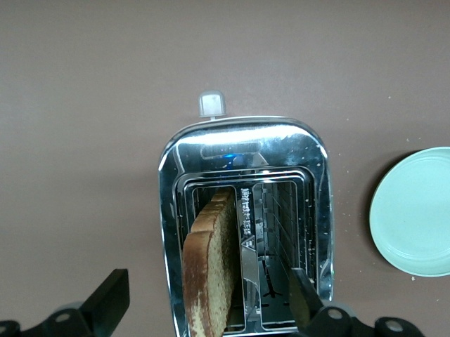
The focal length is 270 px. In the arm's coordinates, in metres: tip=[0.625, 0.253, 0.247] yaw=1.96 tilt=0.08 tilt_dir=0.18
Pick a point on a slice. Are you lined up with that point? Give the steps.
Slice: at (211, 265)
Where the gripper would land: (215, 238)
Gap right in the picture ≈ -0.002 m
Gap up in the picture ≈ -0.019 m
Picture right, in the arm's axes = (cos(yaw), sin(yaw)) = (cos(1.96), sin(1.96)) = (-0.379, 0.925)
Picture up, in the arm's axes = (-sin(yaw), cos(yaw)) = (-0.925, -0.379)
Move = gap right × picture right + gap up × picture up = -0.002 × (-0.379, 0.925) + (-0.019) × (-0.925, -0.379) = (0.018, 0.005) m
Goal = tip + move = (0.625, 0.253) + (0.018, 0.005) = (0.643, 0.258) m
Distance to move = √(0.018² + 0.005²) = 0.019 m
Lined up (within 0.02 m)? 0.019 < 0.02, so yes
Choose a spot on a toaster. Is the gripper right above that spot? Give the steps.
Toaster: at (271, 158)
Where the gripper would land: (215, 238)
Gap right in the picture ≈ 0.047 m
Gap up in the picture ≈ 0.061 m
Picture right, in the arm's axes = (cos(yaw), sin(yaw)) = (cos(1.96), sin(1.96)) = (-0.379, 0.925)
Picture up, in the arm's axes = (-sin(yaw), cos(yaw)) = (-0.925, -0.379)
Move = gap right × picture right + gap up × picture up = 0.047 × (-0.379, 0.925) + 0.061 × (-0.925, -0.379) = (-0.074, 0.020) m
Goal = tip + move = (0.625, 0.253) + (-0.074, 0.020) = (0.551, 0.273) m
Distance to move = √((-0.074)² + 0.020²) = 0.077 m
Lined up (within 0.02 m)? 0.077 ≥ 0.02, so no
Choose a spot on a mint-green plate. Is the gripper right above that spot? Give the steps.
Mint-green plate: at (410, 208)
Where the gripper would land: (215, 238)
Gap right in the picture ≈ 0.288 m
Gap up in the picture ≈ -0.041 m (measured in the arm's xy plane; from this camera angle, the point appears above the landing spot)
Picture right, in the arm's axes = (cos(yaw), sin(yaw)) = (cos(1.96), sin(1.96)) = (-0.379, 0.925)
Picture up, in the arm's axes = (-sin(yaw), cos(yaw)) = (-0.925, -0.379)
Move = gap right × picture right + gap up × picture up = 0.288 × (-0.379, 0.925) + (-0.041) × (-0.925, -0.379) = (-0.071, 0.282) m
Goal = tip + move = (0.625, 0.253) + (-0.071, 0.282) = (0.554, 0.535) m
Distance to move = √((-0.071)² + 0.282²) = 0.291 m
Lined up (within 0.02 m)? 0.291 ≥ 0.02, so no
